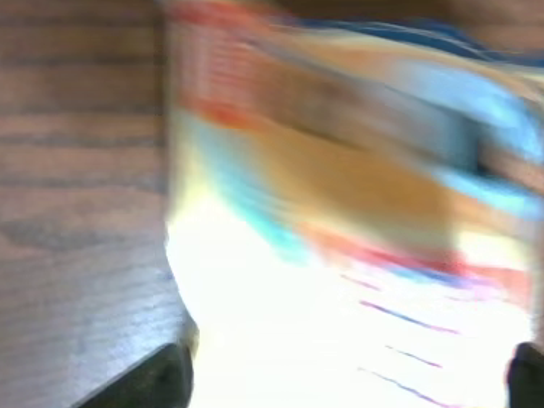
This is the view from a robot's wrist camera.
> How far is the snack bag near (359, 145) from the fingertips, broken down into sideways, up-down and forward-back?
right by 0.5 centimetres; up by 2.9 centimetres; forward by 5.6 centimetres
